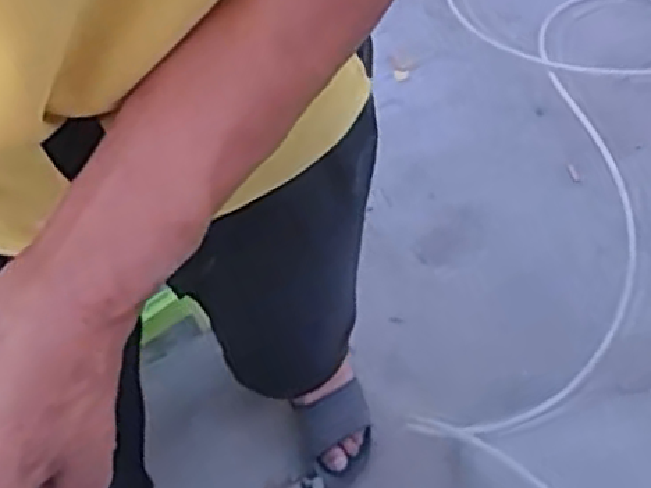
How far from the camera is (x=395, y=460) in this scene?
1251mm

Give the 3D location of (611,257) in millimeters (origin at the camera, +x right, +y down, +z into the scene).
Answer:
(467, 21, 1410)

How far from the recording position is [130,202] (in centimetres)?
36.4

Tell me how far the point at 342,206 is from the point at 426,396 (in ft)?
2.334

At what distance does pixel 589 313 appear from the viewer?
1.377 m

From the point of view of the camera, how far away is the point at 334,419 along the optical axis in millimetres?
1280

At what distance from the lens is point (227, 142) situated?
364 mm

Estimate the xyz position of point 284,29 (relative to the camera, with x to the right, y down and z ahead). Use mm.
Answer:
(-16, -88, 355)

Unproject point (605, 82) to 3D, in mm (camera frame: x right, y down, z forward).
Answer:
(495, -284, 1499)

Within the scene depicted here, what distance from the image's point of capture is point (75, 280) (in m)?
0.359

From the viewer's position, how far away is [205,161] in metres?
0.363

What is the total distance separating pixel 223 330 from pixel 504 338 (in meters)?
0.532

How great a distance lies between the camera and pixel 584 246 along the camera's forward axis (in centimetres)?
142.5

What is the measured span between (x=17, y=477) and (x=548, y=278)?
45.67 inches

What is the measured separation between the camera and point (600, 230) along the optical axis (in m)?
1.431
